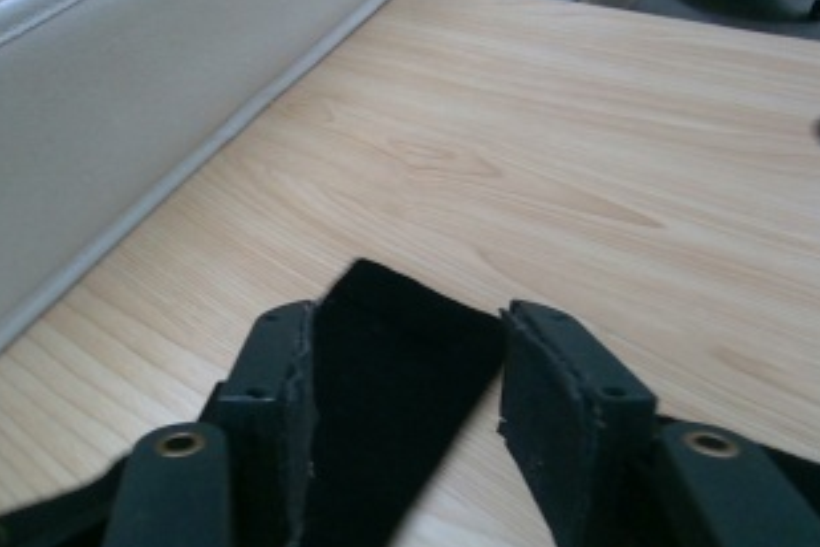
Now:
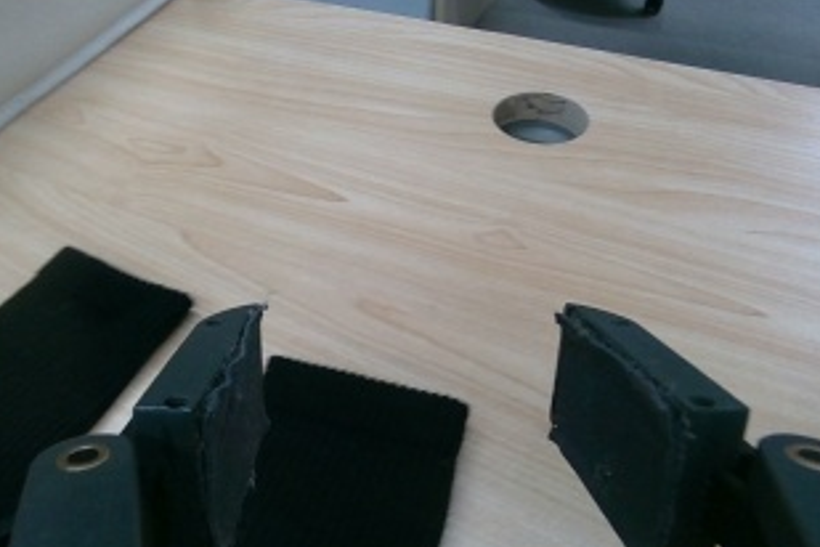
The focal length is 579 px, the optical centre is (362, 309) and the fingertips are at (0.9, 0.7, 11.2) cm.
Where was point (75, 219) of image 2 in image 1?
[350, 226]
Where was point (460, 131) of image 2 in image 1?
[778, 151]
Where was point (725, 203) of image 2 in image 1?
out of view
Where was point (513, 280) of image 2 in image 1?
out of view
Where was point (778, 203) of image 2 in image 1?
out of view
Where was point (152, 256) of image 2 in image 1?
[449, 275]
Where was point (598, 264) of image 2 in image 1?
out of view
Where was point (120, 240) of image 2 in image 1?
[408, 253]
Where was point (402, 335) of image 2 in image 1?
[787, 399]
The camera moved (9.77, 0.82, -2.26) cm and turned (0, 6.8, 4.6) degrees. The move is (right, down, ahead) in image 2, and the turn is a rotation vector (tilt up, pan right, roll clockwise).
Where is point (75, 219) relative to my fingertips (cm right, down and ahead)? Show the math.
Same point in image 1: (350, 226)
Lens distortion: small
Without the rotation = (350, 226) rotated by (0, -6.8, -4.6) degrees = (274, 229)
Parallax in x = 274 - 75 = 199 px
Pixels from centre = 274 - 362 = -88 px
Depth = (focal length * move right - pixels from centre * move ahead) / parallax = (579 * 9.77 - (-88) * (-2.26)) / 199 = (5656.83 - 198.88) / 199 = 5457.95 / 199 = 27.4 cm
Right of the camera = (x - centre x) * depth / focal length = (75 - 362) * 27.4 / 579 = -13.6 cm
Down from the camera = (y - centre y) * depth / focal length = (219 - 309) * 27.4 / 579 = -4.3 cm
From the fingertips = (right, down, depth) - fingertips = (-13.6, -4.3, 27.4) - (0.9, 0.7, 11.2) = (-14.5, -5.0, 16.2) cm
Is that point where the fingertips would close? no
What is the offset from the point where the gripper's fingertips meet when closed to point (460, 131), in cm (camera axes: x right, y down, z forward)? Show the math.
Same point in image 1: (778, 151)
Lens distortion: small
Without the rotation = (778, 151) rotated by (0, -6.8, -4.6) degrees = (669, 134)
Parallax in x = 669 - 460 = 209 px
Pixels from centre = 669 - 362 = 307 px
Depth = (focal length * move right - pixels from centre * move ahead) / parallax = (579 * 9.77 - 307 * (-2.26)) / 209 = (5656.83 - (-693.82)) / 209 = 6350.65 / 209 = 30.4 cm
Right of the camera = (x - centre x) * depth / focal length = (460 - 362) * 30.4 / 579 = 5.1 cm
Down from the camera = (y - centre y) * depth / focal length = (131 - 309) * 30.4 / 579 = -9.3 cm
From the fingertips = (right, down, depth) - fingertips = (5.1, -9.3, 30.4) - (0.9, 0.7, 11.2) = (4.2, -10.0, 19.2) cm
Is that point where the fingertips would close? no
